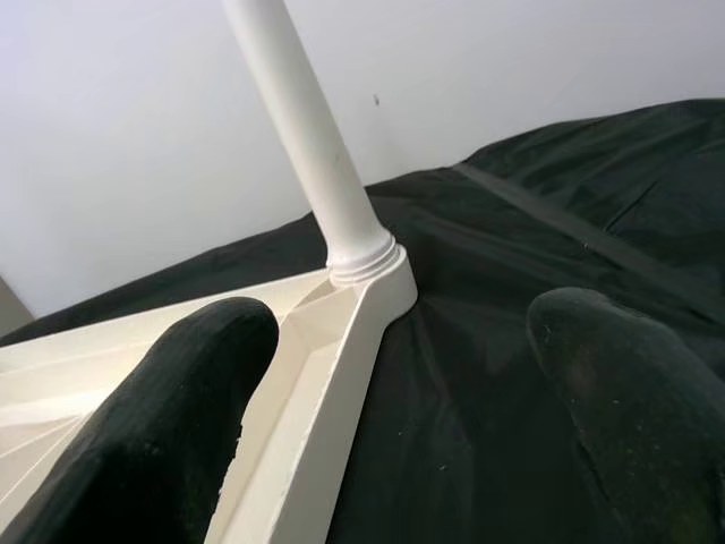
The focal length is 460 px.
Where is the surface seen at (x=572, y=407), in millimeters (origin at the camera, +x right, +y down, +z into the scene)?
(40, 27, 86)

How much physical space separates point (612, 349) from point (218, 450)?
0.065 m

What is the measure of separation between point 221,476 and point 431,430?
163 millimetres

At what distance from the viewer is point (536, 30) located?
1.533ft

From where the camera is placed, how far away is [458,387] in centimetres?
23.7

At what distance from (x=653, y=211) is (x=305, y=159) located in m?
0.245

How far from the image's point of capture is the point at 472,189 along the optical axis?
0.460m

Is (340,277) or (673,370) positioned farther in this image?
(340,277)

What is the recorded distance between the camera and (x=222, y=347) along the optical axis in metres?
0.077

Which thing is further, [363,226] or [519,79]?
[519,79]

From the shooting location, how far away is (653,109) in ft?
1.565

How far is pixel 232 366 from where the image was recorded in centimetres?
7.8

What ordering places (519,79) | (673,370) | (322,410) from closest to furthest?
(673,370) → (322,410) → (519,79)

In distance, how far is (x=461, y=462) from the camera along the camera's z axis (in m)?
0.195

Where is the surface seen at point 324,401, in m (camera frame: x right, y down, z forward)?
(-0.016, 0.061, 0.205)

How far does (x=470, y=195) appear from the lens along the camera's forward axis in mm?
451

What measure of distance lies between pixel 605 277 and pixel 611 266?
11 millimetres

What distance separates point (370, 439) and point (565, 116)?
42.9 centimetres

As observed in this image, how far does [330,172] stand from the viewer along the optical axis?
0.961 feet

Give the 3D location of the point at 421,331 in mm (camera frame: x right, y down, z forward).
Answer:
(39, 41, 289)

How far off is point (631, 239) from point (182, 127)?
0.466 metres

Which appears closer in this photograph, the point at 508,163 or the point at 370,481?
the point at 370,481

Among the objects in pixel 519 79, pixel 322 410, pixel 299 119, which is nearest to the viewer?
pixel 322 410
